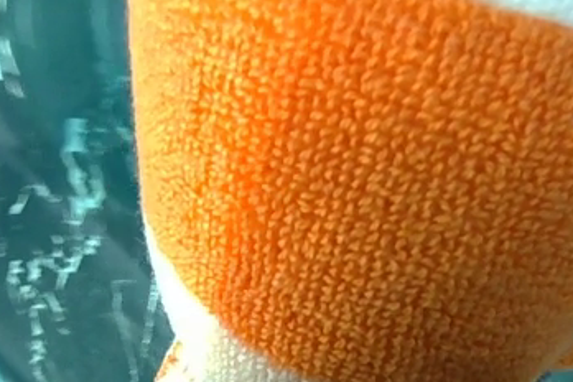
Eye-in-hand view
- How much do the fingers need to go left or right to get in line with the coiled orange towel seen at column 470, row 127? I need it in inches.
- Probably 0.5 inches right.
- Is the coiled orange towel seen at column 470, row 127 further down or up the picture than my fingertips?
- The coiled orange towel seen at column 470, row 127 is further up in the picture.
